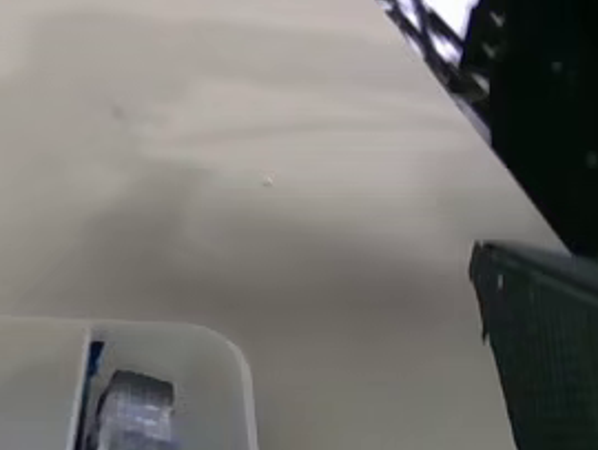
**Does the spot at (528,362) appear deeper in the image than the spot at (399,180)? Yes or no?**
no

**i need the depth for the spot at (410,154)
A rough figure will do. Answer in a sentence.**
In this image, the depth of the spot at (410,154) is roughly 15 inches.

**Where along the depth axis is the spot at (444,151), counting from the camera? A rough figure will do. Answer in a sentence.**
The camera is separated from the spot at (444,151) by 16 inches.

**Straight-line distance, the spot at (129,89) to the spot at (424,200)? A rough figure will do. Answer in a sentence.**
A string stretched from the spot at (129,89) to the spot at (424,200) would measure 6 inches.

